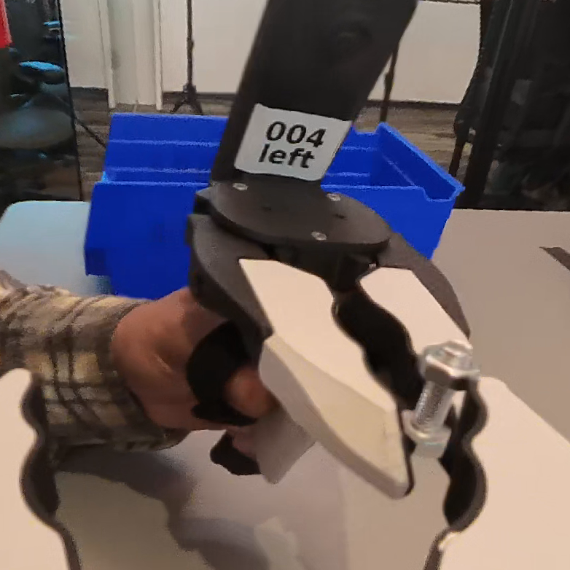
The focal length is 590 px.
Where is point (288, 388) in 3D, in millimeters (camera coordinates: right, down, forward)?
(1, 30, 160)

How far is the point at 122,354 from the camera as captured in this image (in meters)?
0.25

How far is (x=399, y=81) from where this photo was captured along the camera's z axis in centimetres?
548.6

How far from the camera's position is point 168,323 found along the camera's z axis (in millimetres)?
231

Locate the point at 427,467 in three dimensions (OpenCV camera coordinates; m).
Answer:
(0.086, 0.112, 0.343)

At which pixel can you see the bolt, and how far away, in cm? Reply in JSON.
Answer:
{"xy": [432, 398], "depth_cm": 14.7}

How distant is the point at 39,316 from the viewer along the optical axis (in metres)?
0.29

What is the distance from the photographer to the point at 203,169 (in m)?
0.65

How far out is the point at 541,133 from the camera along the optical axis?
8.062 ft

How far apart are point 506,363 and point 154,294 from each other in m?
0.29

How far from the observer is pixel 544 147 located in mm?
2457

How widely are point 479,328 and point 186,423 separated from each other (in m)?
0.33

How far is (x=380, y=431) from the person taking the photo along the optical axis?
0.478ft
